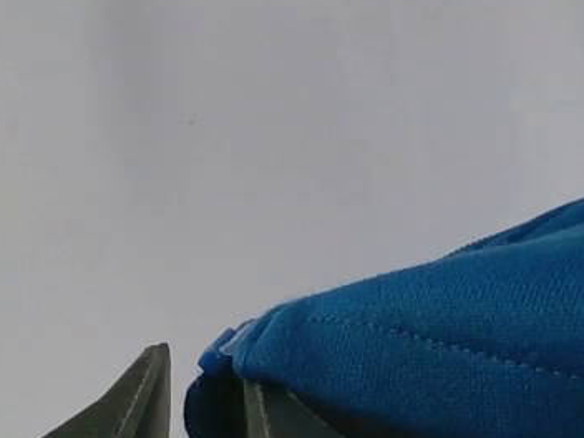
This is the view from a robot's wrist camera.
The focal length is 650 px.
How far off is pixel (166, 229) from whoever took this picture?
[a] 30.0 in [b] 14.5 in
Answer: [a] 30.0 in
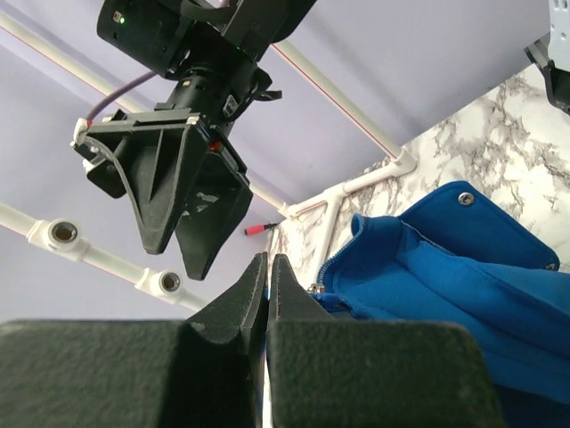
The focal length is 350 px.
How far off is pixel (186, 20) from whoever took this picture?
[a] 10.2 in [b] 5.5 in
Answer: [a] 10.2 in
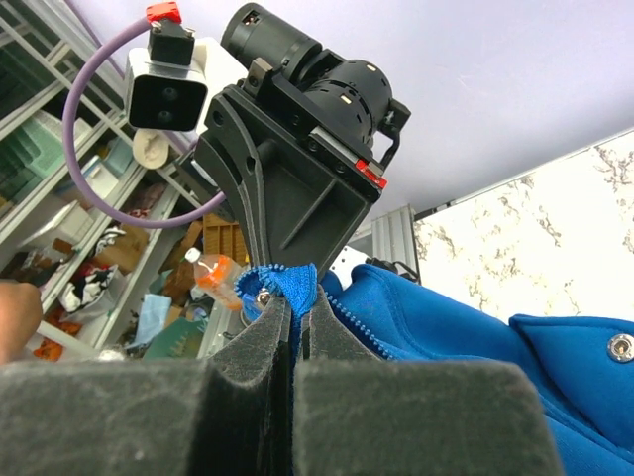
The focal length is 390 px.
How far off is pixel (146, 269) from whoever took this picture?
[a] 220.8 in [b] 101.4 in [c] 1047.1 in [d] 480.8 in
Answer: [b] 101.4 in
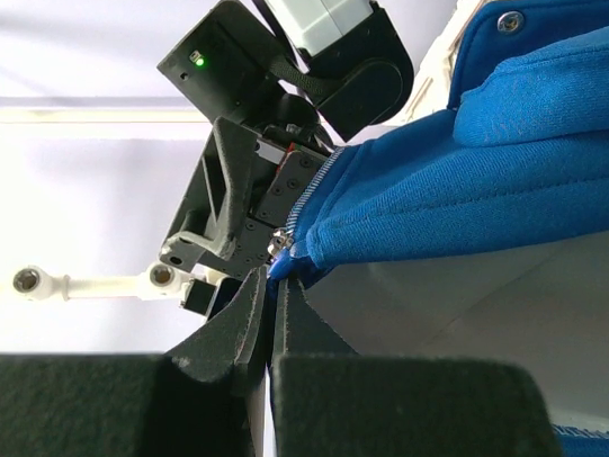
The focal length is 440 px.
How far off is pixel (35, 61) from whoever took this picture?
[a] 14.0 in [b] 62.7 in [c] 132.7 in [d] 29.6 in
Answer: [d] 29.6 in
